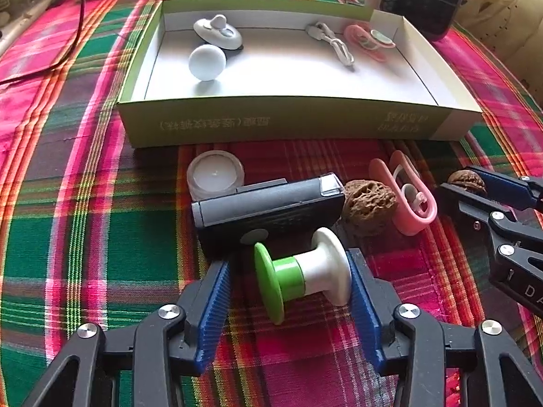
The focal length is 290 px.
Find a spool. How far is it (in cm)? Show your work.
Location: (322, 268)
Opposite edges: (259, 286), (348, 264)
Size in the image = sqrt((348 - 259)^2 + (286 - 264)^2) = 92 px
Physical size: about 3.5 cm
Depth = focal length * physical size / size in the image = 290 * 3.5 / 92 = 11.0 cm
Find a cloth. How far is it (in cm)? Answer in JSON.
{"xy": [50, 227], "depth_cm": 11.5}
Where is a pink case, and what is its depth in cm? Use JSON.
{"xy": [410, 222], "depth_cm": 13.7}
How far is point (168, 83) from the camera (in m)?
0.182
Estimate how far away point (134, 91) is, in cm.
14.6
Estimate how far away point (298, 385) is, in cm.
9.9
